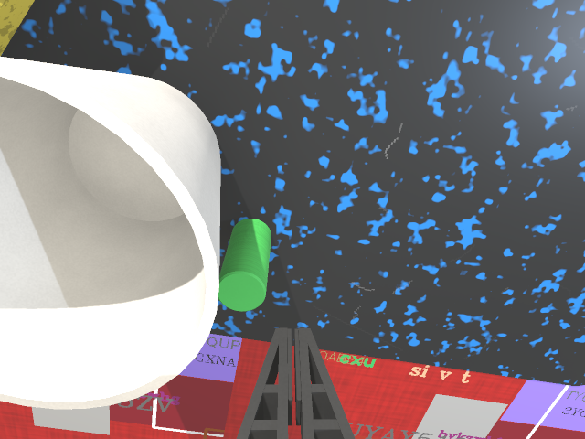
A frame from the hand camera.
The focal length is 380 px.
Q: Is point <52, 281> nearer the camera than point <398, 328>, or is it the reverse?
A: Point <52, 281>.
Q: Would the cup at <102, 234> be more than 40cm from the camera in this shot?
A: No.
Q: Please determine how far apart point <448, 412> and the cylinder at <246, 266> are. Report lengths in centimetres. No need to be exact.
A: 18cm.
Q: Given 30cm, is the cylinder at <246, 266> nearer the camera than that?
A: Yes.
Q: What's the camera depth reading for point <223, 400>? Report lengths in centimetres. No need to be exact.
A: 23cm.
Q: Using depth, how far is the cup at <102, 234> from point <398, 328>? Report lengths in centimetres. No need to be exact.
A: 15cm.
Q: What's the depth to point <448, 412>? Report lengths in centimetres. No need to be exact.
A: 24cm.
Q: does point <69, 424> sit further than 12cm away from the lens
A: Yes.
